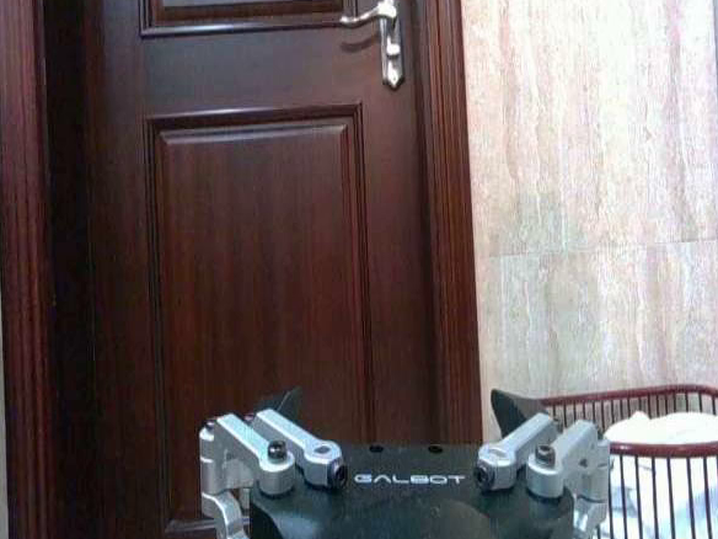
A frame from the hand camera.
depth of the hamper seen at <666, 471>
about 0.465 meters
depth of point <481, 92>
about 0.706 meters
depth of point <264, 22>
about 0.798 meters
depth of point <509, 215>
about 0.693 meters
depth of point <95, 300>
about 0.780 meters
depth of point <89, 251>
about 0.778 meters
